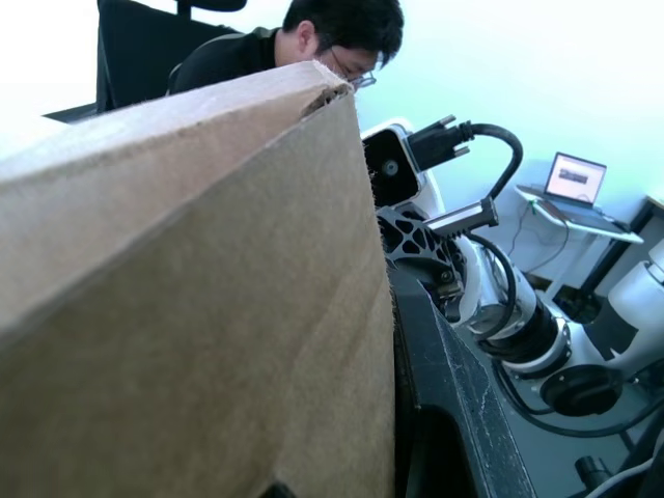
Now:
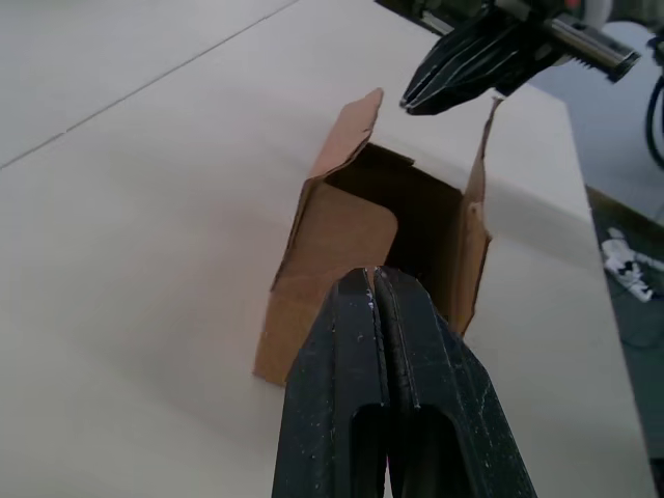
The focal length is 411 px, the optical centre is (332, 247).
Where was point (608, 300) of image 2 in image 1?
hidden
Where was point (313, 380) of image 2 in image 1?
on the gripper
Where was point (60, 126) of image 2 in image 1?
out of view
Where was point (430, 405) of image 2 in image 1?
on the gripper
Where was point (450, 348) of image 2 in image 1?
on the gripper
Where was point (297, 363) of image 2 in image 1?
on the gripper
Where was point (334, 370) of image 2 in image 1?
on the gripper
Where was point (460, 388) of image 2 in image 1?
on the gripper
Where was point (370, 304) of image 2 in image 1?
on the gripper
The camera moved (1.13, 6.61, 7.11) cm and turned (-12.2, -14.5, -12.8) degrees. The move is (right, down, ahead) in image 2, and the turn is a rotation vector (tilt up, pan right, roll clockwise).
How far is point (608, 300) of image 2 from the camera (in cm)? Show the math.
Match in image 1: hidden, so can't triangulate
Estimated depth: about 32.2 cm
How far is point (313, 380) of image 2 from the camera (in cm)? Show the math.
Match in image 1: it moves with the camera, so can't triangulate
Estimated depth: about 6.3 cm
